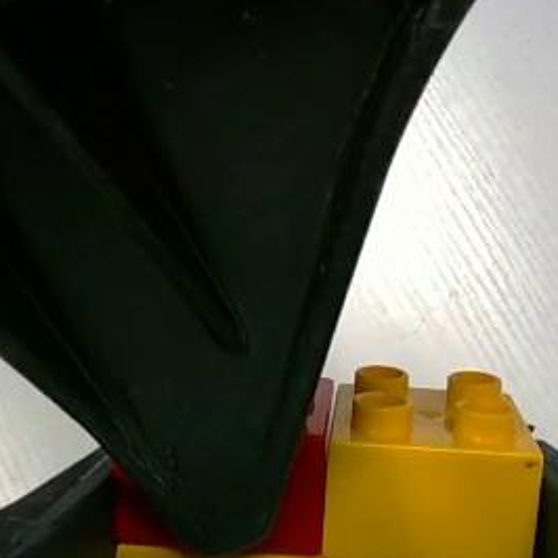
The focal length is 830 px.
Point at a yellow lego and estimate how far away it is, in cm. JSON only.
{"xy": [435, 479], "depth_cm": 12.2}
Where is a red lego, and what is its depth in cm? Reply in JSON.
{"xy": [298, 531], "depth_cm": 12.5}
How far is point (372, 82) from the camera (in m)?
0.087
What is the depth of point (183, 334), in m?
0.103
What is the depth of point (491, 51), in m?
0.329
